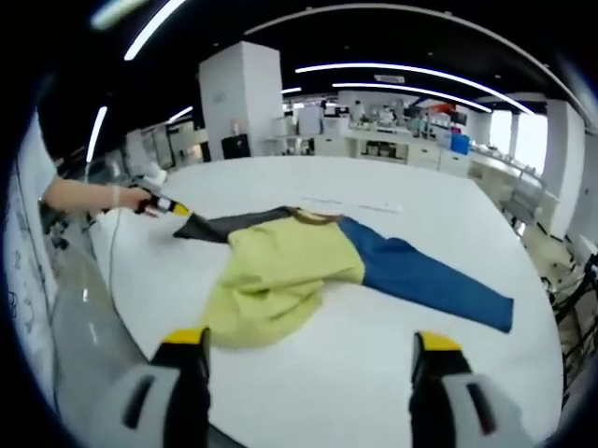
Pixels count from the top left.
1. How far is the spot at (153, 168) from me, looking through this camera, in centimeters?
39.8 cm
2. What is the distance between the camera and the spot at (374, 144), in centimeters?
411.3 cm
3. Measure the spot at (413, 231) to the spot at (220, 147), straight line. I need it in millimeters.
3236 mm
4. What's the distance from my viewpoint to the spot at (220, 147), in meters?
2.748 m
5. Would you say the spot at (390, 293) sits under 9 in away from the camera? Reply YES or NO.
NO
